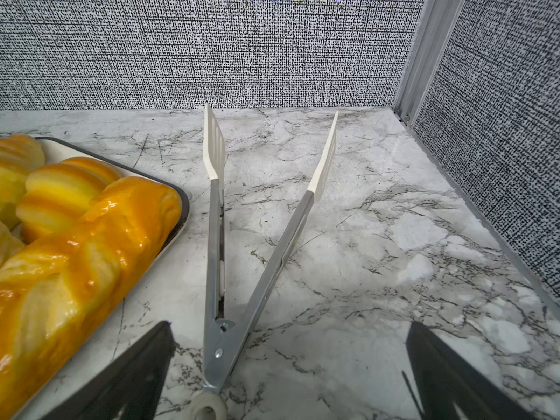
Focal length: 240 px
Which has the larger depth value, pixel 148,159 or pixel 274,64? Tell me briefly.
Pixel 274,64.
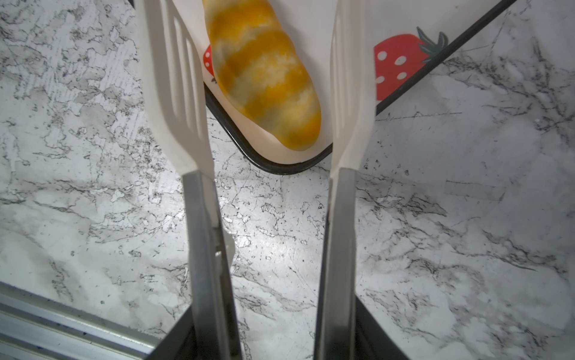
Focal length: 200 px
Which has the larger depth value, pixel 464,331 or pixel 139,142? Tell me briefly.
Pixel 464,331.
